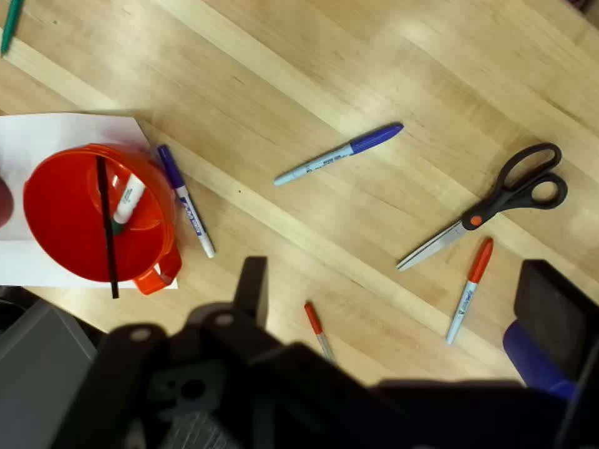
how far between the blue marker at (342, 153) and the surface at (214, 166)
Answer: 13.7 centimetres
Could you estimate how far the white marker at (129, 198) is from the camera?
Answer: 44.9 centimetres
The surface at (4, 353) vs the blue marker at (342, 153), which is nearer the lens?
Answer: the blue marker at (342, 153)
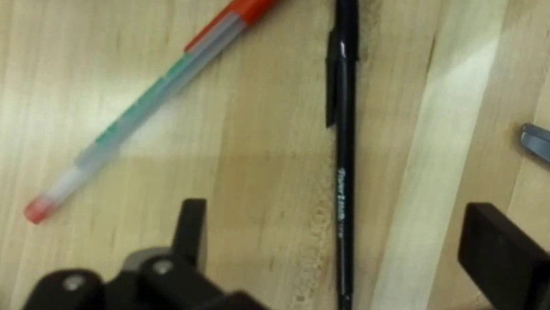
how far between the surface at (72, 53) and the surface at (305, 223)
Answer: 11.7 centimetres
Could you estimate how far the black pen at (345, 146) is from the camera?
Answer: 20.5 centimetres
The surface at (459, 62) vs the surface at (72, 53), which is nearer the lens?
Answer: the surface at (72, 53)
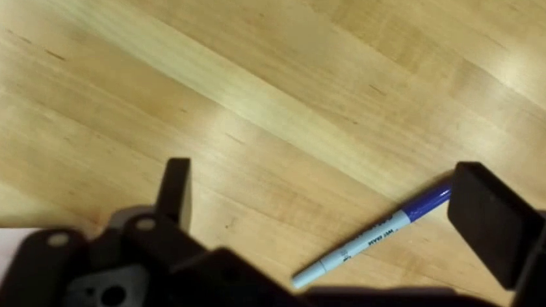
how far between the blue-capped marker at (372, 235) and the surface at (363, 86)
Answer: 10.0 centimetres
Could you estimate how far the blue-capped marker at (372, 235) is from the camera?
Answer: 32.8 centimetres
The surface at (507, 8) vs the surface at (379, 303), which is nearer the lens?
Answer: the surface at (379, 303)
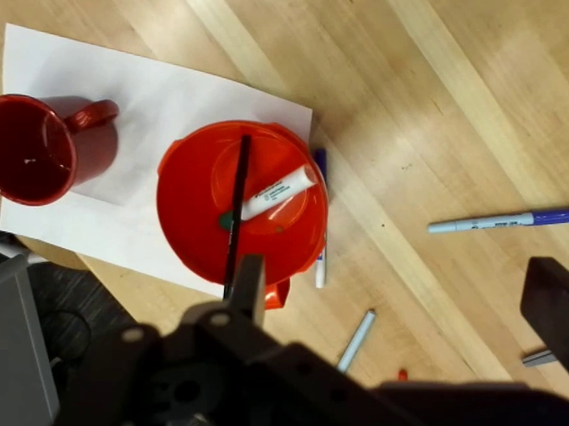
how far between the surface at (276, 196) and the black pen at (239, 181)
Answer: 4.2 centimetres
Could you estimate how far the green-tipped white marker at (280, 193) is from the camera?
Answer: 39.2 centimetres
